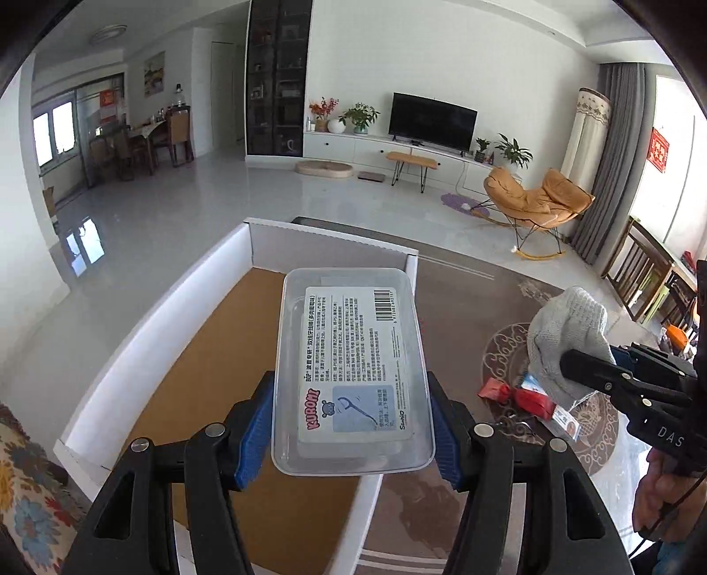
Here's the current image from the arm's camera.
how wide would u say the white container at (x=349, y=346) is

5.3 centimeters

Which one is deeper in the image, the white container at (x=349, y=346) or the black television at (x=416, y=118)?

the black television

